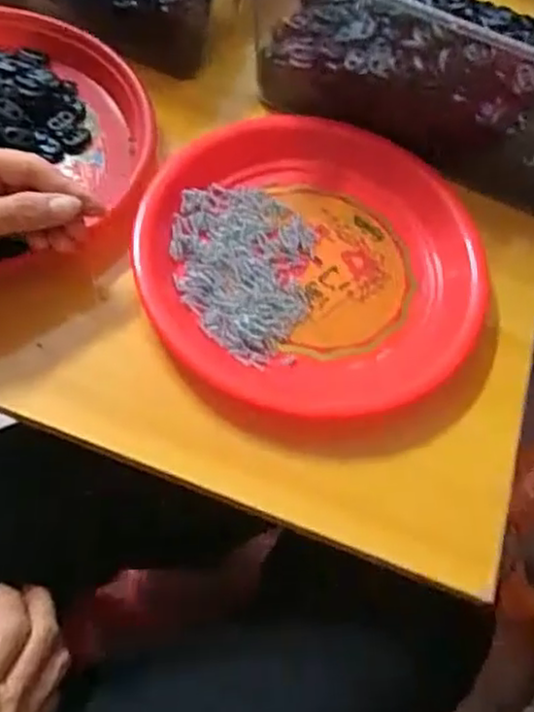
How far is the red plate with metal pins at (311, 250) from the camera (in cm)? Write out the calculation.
Opposite edges: (132, 268), (486, 268)
Physical span ≈ 24.0 cm
Span in pixels = 486 − 132 = 354 px
Focal length ≈ 690 px
Depth = focal length × physical span / span in pixels = 690 × 24.0 / 354 = 46.8 cm
